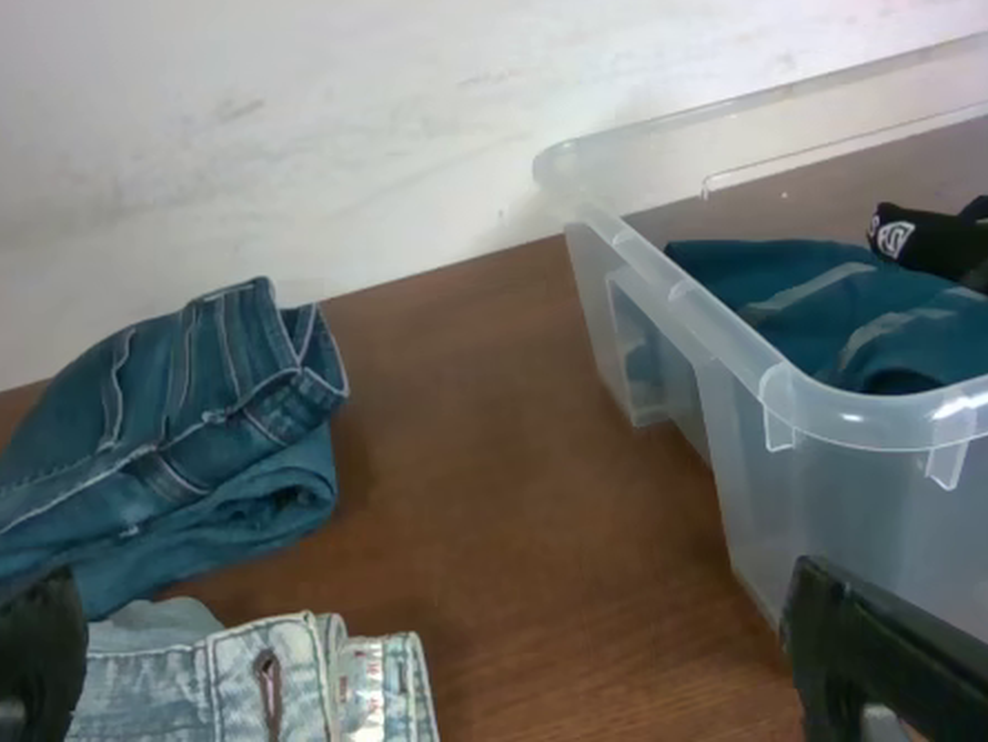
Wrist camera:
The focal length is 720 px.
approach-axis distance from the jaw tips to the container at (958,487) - 0.077 m
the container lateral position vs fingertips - 0.133 m to the right
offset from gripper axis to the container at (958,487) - 0.133 m to the right; 0.041 m down
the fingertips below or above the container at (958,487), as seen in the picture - below
